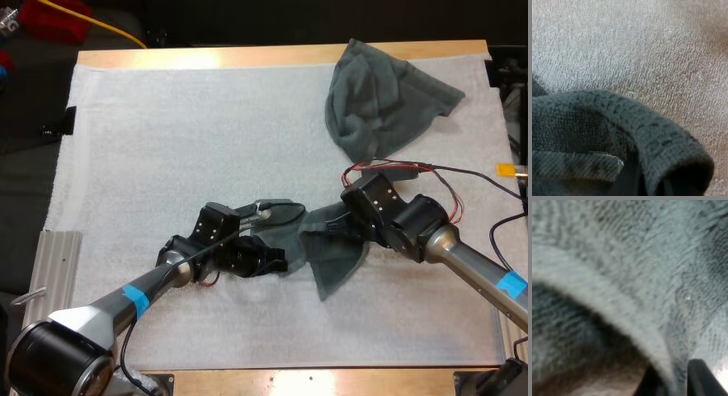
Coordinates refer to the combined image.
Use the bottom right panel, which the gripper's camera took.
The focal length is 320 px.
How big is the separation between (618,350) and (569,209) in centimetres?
4.5

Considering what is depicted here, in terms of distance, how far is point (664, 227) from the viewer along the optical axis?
0.098 m

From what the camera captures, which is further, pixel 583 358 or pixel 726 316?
pixel 726 316

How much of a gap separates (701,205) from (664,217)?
0.048 feet

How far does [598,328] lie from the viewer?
0.096 meters

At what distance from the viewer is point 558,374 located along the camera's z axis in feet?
0.311

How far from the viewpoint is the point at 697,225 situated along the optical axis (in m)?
0.104

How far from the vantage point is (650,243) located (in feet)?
0.319

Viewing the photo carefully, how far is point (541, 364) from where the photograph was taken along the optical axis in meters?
0.091

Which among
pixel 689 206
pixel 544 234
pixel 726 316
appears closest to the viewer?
pixel 544 234

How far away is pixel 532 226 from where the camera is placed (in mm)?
80

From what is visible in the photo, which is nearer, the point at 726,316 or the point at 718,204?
the point at 718,204

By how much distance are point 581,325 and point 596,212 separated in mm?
32

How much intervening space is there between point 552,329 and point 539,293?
0.035 ft

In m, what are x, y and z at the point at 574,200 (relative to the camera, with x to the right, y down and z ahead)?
(-0.014, -0.024, 0.081)

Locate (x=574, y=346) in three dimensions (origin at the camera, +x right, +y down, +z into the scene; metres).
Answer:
(-0.016, 0.014, 0.095)

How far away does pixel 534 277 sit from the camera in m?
0.081
